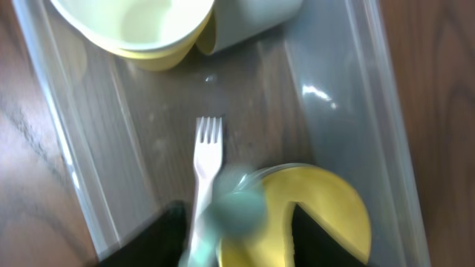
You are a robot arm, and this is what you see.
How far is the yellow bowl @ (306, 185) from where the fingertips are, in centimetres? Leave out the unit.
11
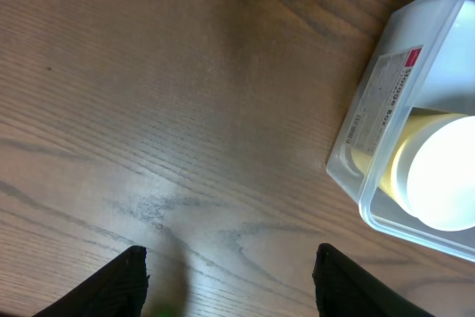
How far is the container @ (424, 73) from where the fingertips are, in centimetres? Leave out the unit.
17
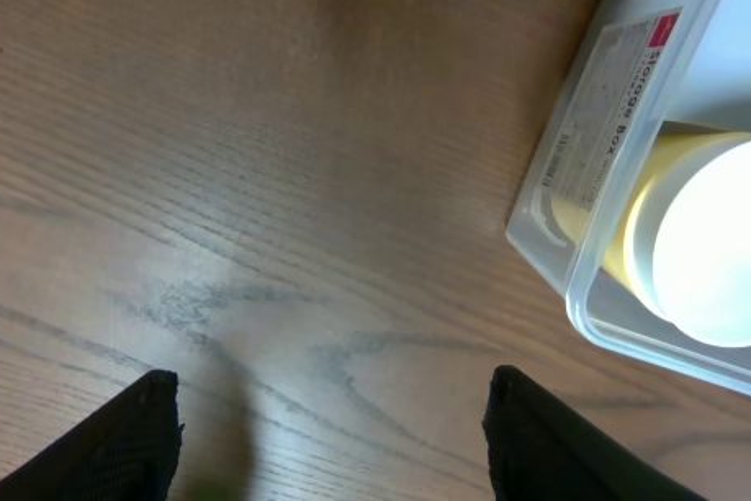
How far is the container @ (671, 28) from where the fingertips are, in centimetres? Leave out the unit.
19
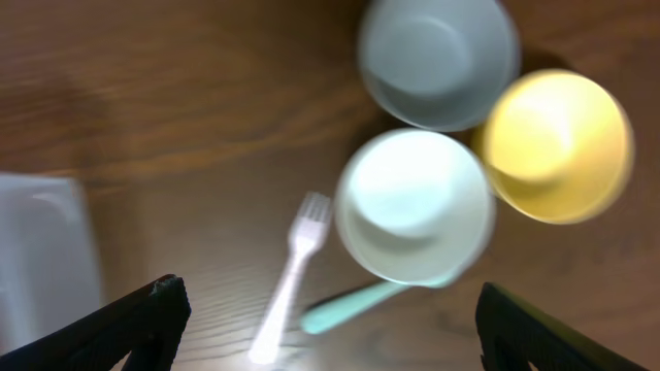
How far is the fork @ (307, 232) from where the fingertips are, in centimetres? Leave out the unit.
19
